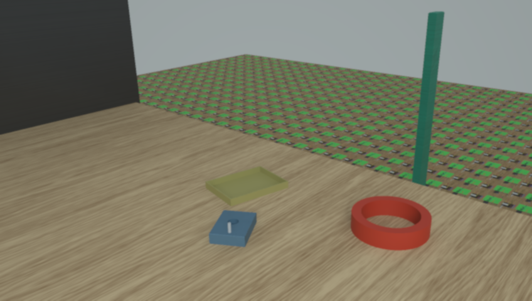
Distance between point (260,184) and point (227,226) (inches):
6.3 inches
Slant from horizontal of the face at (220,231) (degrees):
2 deg
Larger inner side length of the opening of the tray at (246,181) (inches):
4.0 inches
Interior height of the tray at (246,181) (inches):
0.4 inches
